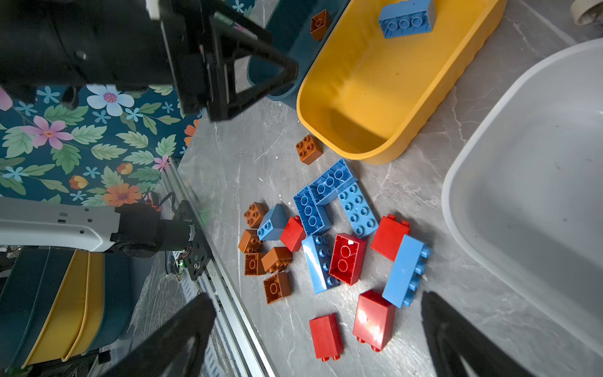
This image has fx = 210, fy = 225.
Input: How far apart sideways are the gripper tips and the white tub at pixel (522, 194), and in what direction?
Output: right by 7.4 inches
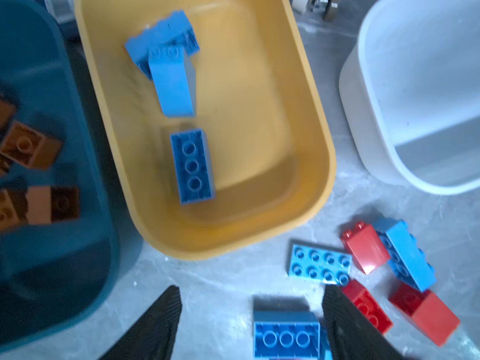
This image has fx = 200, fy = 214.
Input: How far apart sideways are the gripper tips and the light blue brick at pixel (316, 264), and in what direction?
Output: right by 2.4 inches
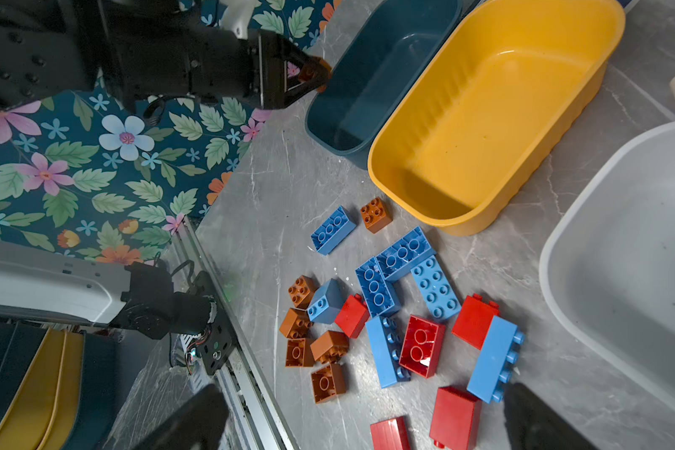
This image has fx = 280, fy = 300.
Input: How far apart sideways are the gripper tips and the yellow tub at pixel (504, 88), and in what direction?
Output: right by 6.9 inches
